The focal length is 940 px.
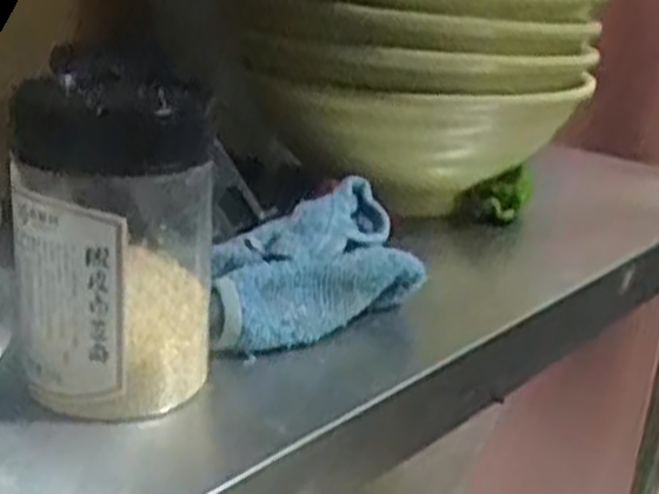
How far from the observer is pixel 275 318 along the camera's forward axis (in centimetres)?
36.1

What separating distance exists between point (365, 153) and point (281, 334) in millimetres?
156

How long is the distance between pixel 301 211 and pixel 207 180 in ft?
0.339

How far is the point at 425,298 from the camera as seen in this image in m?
0.555

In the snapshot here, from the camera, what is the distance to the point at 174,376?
0.315 metres

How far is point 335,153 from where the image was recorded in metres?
0.503

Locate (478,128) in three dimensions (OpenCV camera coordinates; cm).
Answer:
(7.4, -5.9, 46.8)

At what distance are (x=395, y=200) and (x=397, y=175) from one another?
0.94 inches

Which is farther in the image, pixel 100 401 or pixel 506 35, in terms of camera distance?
pixel 506 35

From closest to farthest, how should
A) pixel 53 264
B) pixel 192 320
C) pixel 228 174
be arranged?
1. pixel 53 264
2. pixel 192 320
3. pixel 228 174

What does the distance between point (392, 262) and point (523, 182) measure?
165mm

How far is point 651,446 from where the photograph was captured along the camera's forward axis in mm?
771

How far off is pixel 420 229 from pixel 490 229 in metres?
0.040

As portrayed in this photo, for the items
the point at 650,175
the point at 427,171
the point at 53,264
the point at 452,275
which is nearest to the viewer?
the point at 53,264

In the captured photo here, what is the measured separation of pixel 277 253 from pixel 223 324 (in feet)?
0.144

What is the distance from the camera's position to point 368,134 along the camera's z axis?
47.4 centimetres

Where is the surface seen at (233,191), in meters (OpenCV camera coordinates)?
(-0.046, -0.027, 0.449)

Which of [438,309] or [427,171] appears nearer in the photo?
[427,171]

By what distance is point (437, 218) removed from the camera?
1.763 feet

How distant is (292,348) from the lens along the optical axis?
36.5cm

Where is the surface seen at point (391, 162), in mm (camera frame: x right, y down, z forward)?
(32, -44, 489)

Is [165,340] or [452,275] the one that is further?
[452,275]

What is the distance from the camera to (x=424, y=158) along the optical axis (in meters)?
0.482
